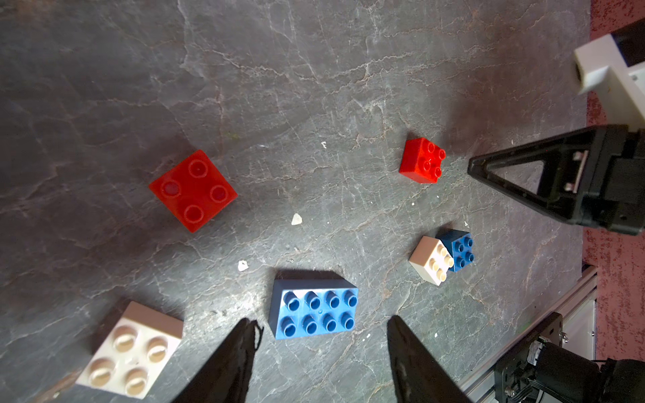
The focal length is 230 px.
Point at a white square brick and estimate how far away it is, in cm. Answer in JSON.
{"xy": [128, 361], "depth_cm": 11.4}
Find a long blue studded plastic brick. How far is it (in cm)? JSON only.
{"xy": [312, 305], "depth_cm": 16.1}
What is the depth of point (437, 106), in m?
0.239
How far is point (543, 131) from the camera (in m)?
0.352
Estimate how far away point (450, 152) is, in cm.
25.3
